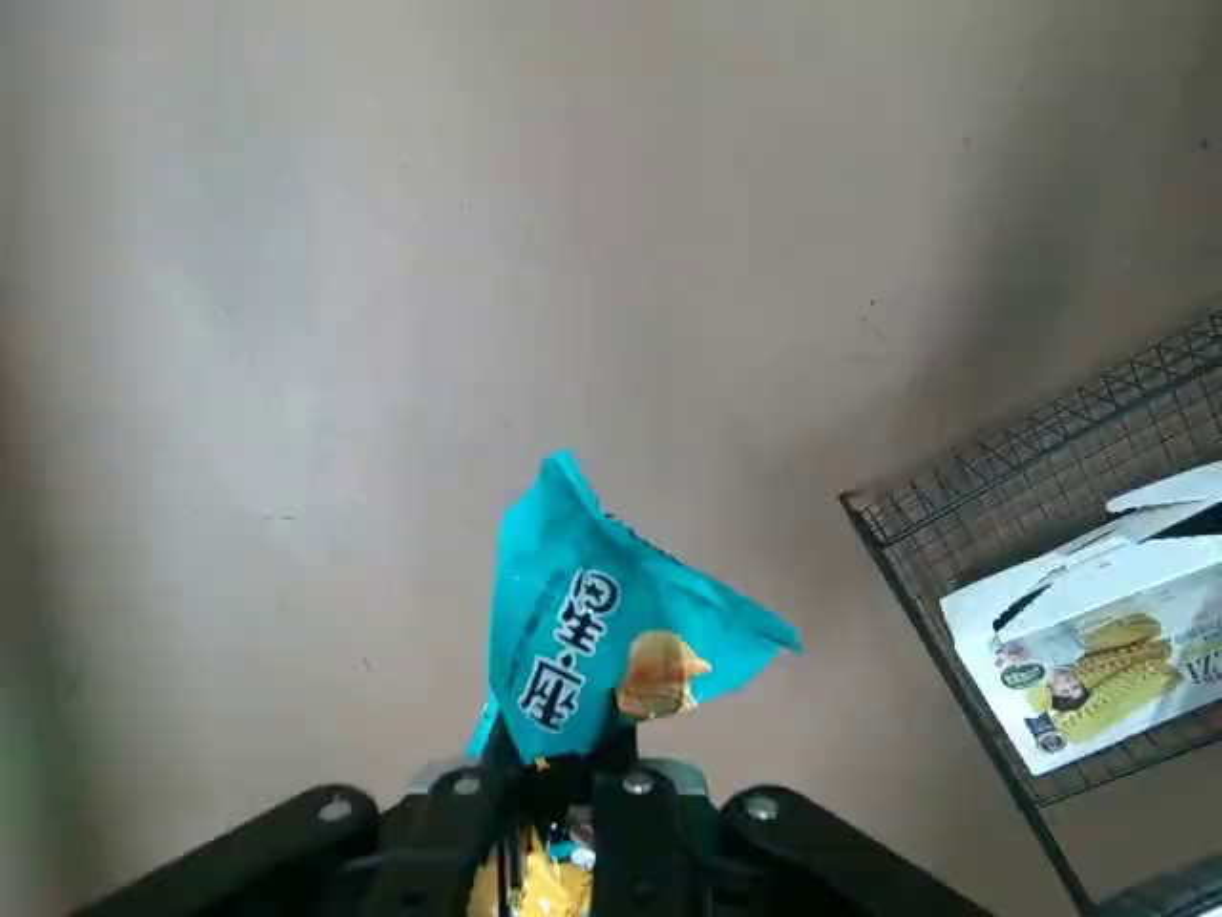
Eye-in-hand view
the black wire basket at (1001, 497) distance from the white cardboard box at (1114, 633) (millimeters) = 81
